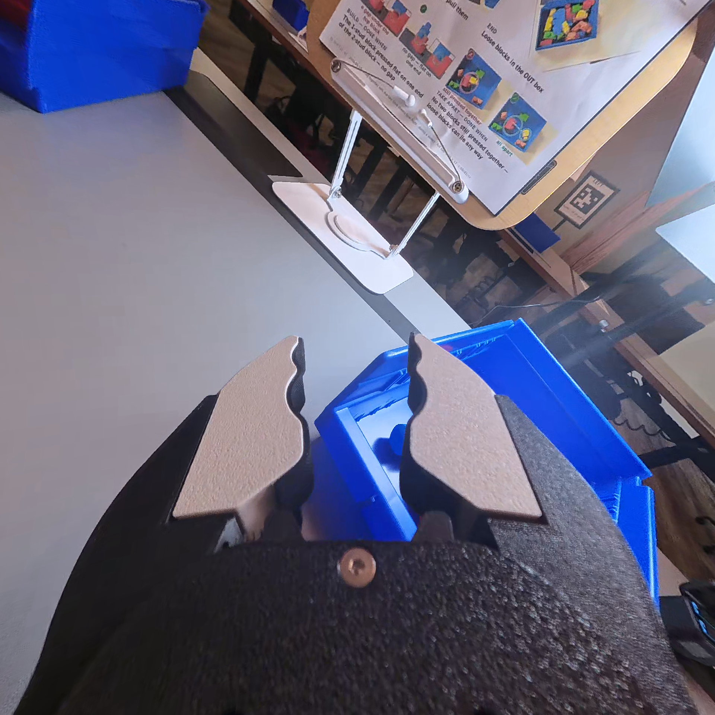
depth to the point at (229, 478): 0.068 m
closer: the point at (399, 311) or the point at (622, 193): The point at (399, 311)
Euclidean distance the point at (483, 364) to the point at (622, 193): 2.583 m
